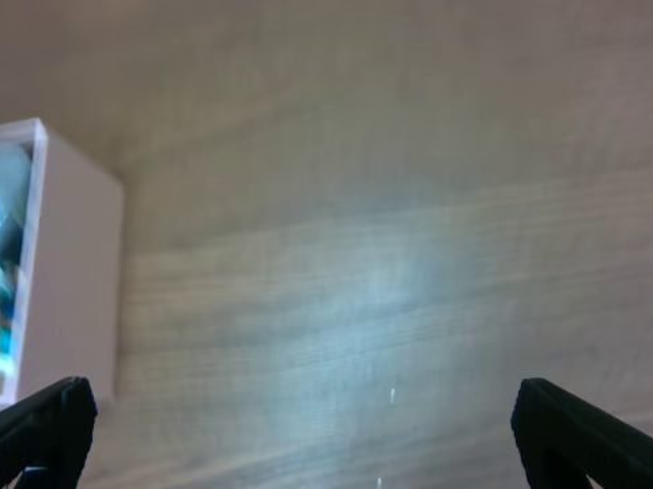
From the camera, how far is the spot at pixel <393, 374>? Roughly 31.8 cm from the viewpoint.
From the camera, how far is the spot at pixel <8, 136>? Roughly 31.3 cm from the viewpoint.
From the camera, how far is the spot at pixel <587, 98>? Roughly 36.9 cm from the viewpoint.
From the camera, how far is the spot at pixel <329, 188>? Roughly 37.2 cm from the viewpoint.
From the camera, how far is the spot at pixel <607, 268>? Roughly 32.4 cm from the viewpoint.
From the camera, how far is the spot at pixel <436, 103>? Roughly 38.5 cm from the viewpoint.
